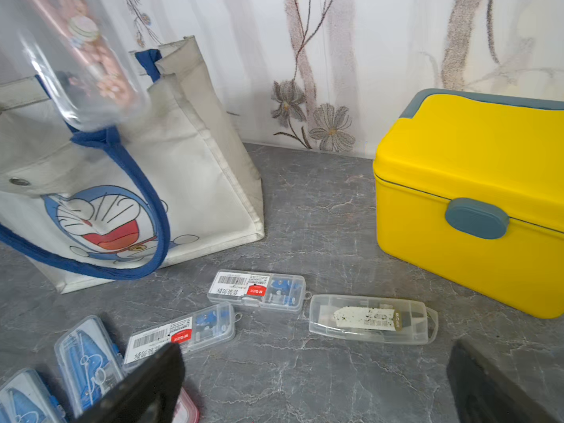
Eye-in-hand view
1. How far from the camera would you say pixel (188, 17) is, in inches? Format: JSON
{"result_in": 21.5}
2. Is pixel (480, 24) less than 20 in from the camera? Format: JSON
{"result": true}
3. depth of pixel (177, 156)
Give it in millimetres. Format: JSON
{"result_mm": 312}
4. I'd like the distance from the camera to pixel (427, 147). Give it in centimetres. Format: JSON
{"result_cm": 24.5}
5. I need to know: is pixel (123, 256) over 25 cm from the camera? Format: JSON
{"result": true}
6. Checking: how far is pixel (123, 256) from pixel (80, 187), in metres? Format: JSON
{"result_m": 0.114}
